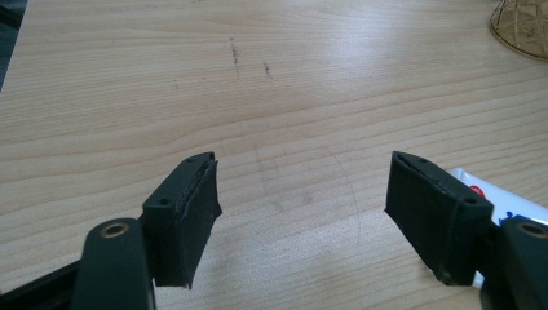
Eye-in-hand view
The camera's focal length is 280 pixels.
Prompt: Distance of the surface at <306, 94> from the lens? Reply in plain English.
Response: The distance between the lens and the surface at <306, 94> is 19.3 centimetres.

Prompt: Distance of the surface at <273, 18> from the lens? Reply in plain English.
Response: The distance between the lens and the surface at <273, 18> is 23.5 centimetres.

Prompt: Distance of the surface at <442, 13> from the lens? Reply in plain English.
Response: The distance between the lens and the surface at <442, 13> is 25.6 centimetres.

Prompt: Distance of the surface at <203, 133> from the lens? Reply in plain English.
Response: The distance between the lens and the surface at <203, 133> is 17.1 centimetres.

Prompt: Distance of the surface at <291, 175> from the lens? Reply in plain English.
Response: The distance between the lens and the surface at <291, 175> is 16.0 centimetres.

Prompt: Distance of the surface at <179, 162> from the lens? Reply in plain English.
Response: The distance between the lens and the surface at <179, 162> is 16.0 centimetres.

